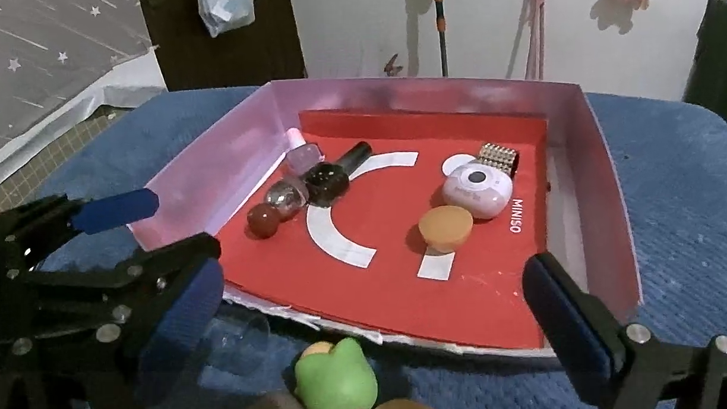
1. Taking x to grow rightward, would the offset dx = x_object - x_centre for the rhinestone block located at (499, 159) be positive or negative?
positive
2. If a printer prints this photo starting from its bottom edge, which of the rhinestone block located at (499, 159) or the green frog toy gets printed first?
the green frog toy
3. If someone said the rhinestone block located at (499, 159) is to the right of the green frog toy in this photo, would they be wrong?
no
4. Suppose the planner mirrors the frame horizontally. Which side, right or left, holds the pink-walled tray located at (609, 185)?
left
5. If a laser pointer held at the orange disc put its dot on the green frog toy, in which direction across the image was it shining, right or left?
left
6. For someone standing in front of the camera and facing it, is the pink-walled tray located at (609, 185) to their right or left?
left
